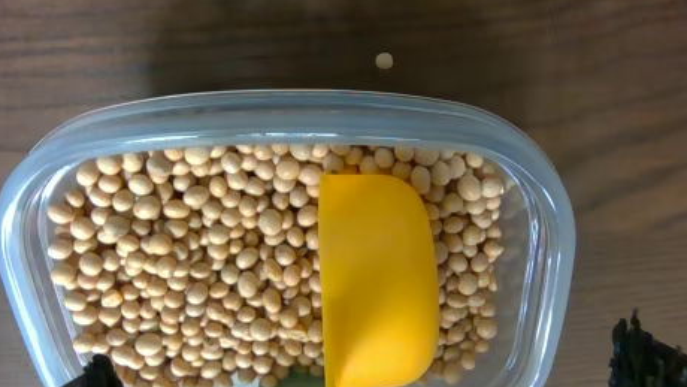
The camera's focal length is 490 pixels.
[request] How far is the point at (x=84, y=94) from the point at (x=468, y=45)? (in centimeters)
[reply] 14.6
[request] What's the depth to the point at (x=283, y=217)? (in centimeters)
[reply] 15.1
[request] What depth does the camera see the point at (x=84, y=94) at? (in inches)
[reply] 7.4
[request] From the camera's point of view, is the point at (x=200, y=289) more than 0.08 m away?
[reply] yes
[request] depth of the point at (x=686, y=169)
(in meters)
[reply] 0.197
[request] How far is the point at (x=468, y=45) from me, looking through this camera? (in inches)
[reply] 7.1
